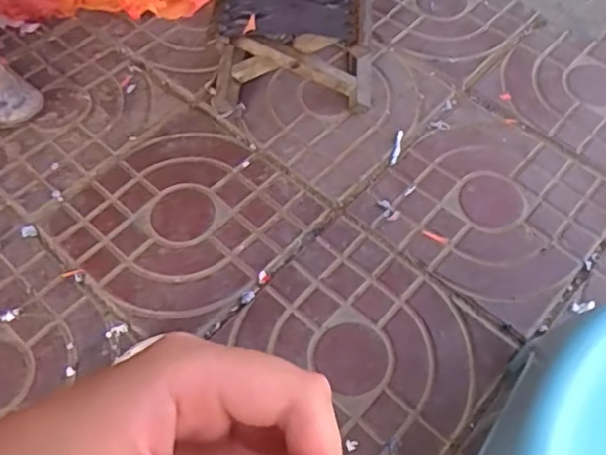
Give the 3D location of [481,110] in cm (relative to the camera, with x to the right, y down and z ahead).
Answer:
(28.7, -18.8, 97.0)

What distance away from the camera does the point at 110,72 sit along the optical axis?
1026 mm

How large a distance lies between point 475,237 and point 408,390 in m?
0.239

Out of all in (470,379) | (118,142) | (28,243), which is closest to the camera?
(470,379)

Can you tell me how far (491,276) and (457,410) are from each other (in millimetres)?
192

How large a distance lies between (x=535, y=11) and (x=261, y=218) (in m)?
0.603

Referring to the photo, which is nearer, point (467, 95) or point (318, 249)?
point (318, 249)

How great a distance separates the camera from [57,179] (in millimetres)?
935

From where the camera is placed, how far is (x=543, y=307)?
2.647 ft

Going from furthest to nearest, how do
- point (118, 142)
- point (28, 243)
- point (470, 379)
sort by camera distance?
point (118, 142) > point (28, 243) > point (470, 379)

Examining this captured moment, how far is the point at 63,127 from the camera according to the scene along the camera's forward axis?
0.972m

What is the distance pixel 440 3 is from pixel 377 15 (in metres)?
0.114

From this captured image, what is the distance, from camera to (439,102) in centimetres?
98.7

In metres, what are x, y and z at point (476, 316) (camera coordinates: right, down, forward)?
(0.230, 0.116, 0.809)

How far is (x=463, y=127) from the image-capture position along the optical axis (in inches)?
37.92

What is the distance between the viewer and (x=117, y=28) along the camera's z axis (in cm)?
107.2

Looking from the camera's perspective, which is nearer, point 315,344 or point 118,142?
point 315,344

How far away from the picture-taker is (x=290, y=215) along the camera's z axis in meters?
0.911

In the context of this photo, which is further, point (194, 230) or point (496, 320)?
point (194, 230)

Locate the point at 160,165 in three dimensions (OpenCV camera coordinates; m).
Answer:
(-0.217, -0.095, 0.950)

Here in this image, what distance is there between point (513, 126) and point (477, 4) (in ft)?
0.856

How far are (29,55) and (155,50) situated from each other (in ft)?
0.655

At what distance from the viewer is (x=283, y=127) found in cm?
97.5
